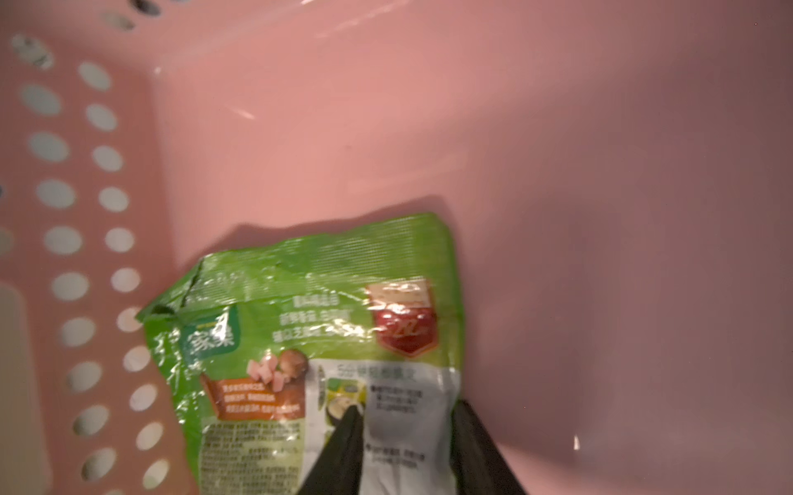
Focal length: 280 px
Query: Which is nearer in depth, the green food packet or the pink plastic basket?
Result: pink plastic basket
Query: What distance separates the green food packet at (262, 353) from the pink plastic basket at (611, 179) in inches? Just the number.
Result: 5.0
